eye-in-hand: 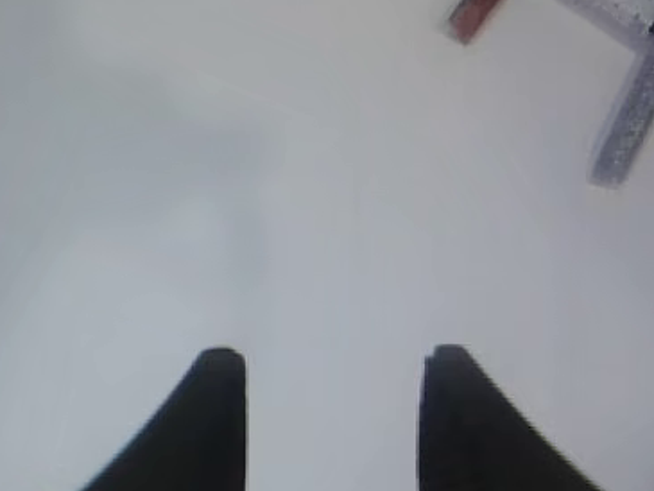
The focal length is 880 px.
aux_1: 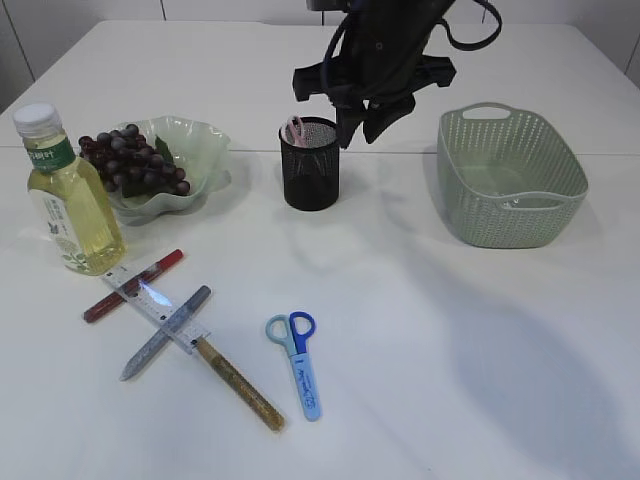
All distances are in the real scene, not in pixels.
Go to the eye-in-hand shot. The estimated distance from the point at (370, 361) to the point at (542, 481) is 31.2 centimetres.
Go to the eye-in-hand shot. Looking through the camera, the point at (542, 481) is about 8.6 centimetres away.
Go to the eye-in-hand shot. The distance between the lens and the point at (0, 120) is 41.3 centimetres.
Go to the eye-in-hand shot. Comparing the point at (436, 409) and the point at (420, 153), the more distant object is the point at (420, 153).
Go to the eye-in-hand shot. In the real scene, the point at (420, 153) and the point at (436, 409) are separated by 30.6 centimetres, point to point.
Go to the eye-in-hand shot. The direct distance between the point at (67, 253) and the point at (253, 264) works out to 8.7 centimetres.
